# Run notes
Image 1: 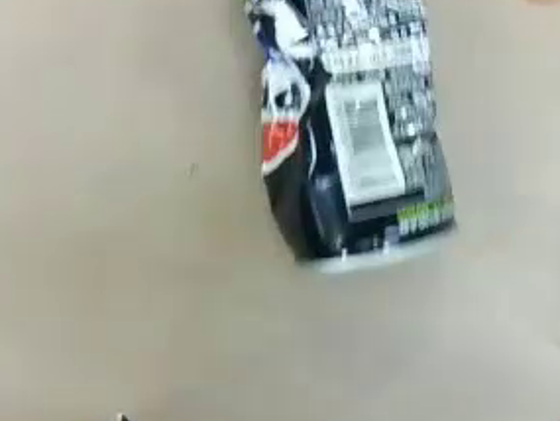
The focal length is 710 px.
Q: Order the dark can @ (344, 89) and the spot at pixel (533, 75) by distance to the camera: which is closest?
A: That would be the dark can @ (344, 89).
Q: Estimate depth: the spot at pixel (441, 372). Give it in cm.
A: The camera is 25.0 cm from the spot at pixel (441, 372).
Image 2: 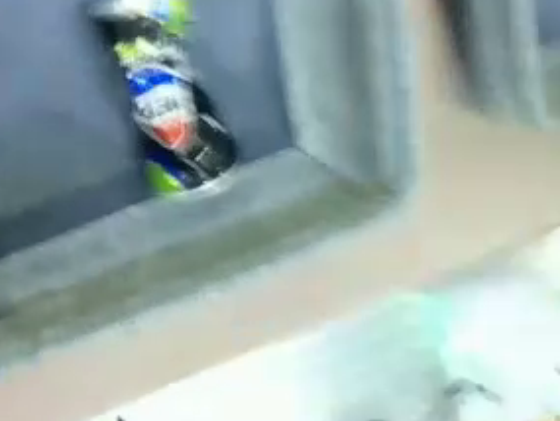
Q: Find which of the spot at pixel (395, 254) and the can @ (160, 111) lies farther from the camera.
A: the spot at pixel (395, 254)
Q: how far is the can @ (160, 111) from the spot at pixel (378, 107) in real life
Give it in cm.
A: It's about 12.8 cm.
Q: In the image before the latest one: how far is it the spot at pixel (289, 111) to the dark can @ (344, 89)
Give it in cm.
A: Close to 1.7 cm.
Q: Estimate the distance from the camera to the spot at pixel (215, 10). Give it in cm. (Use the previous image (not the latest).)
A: Depth: 22.8 cm.
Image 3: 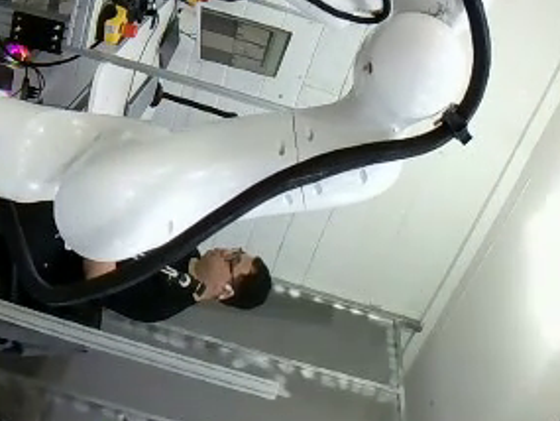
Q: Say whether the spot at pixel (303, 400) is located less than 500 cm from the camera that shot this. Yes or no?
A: Yes
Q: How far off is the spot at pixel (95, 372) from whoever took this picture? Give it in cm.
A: It's 334.0 cm away.
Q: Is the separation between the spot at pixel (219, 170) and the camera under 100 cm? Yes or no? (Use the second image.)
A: Yes
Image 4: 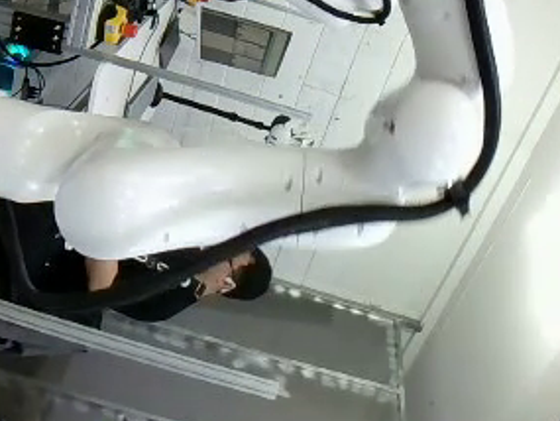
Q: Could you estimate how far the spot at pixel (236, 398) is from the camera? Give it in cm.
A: Around 347.0 cm.
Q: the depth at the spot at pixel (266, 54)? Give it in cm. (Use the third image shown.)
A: The depth is 268.5 cm.
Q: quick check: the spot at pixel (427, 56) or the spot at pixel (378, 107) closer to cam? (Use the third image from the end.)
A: The spot at pixel (378, 107) is nearer.
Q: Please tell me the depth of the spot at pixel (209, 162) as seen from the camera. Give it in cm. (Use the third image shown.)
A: Its depth is about 69.2 cm.
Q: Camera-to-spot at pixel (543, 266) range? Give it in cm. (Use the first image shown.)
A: Somewhere near 24.5 cm.
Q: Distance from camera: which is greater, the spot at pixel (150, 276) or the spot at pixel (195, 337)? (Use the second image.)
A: The spot at pixel (195, 337) is the more distant one.
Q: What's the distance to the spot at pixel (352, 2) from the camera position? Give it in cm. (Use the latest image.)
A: 182.1 cm or so.
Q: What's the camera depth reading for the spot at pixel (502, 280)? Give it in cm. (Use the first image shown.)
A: Roughly 24.5 cm from the viewpoint.
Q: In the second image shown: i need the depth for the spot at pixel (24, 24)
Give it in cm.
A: Around 35.5 cm.
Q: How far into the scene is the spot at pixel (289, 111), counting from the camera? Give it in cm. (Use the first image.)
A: The camera is 19.9 cm from the spot at pixel (289, 111).
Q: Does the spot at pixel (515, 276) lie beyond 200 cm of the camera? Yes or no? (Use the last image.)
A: Yes
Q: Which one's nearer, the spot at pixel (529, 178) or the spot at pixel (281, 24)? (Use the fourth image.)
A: The spot at pixel (281, 24) sits closer.
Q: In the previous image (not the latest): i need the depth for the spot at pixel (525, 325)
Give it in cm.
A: Somewhere near 292.3 cm.
